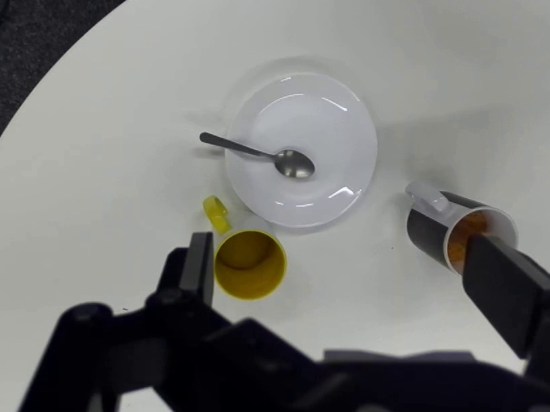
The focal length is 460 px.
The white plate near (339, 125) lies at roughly 22.8 inches from the camera.
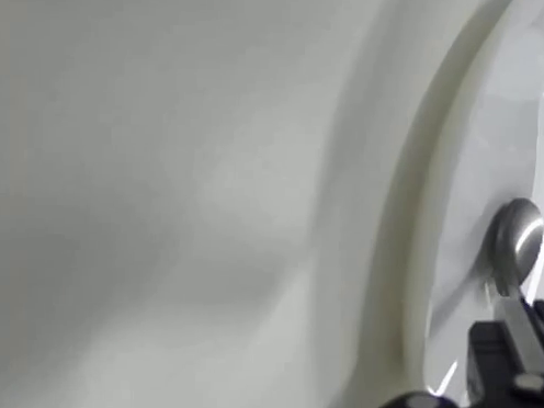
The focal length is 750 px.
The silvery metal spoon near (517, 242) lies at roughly 9.2 inches from the camera.
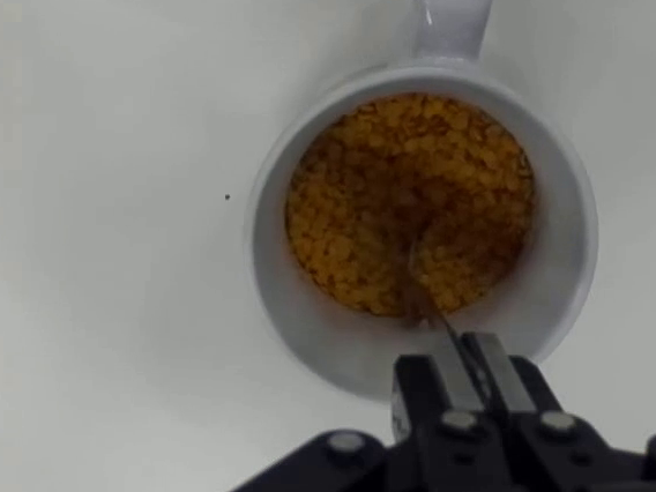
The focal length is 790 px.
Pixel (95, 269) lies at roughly 12.3 inches from the camera.
